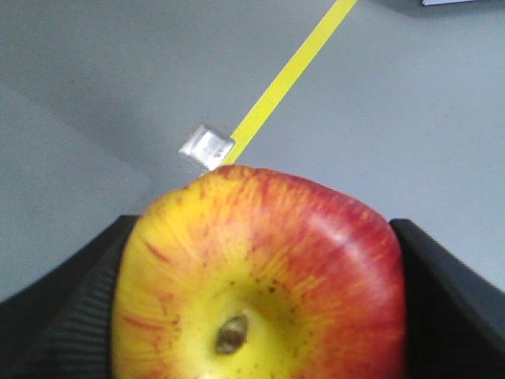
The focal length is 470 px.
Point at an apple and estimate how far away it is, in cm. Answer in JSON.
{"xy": [259, 273], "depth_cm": 9.6}
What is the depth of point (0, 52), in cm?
152.1
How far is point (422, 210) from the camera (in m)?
1.103
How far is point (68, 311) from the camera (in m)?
0.082
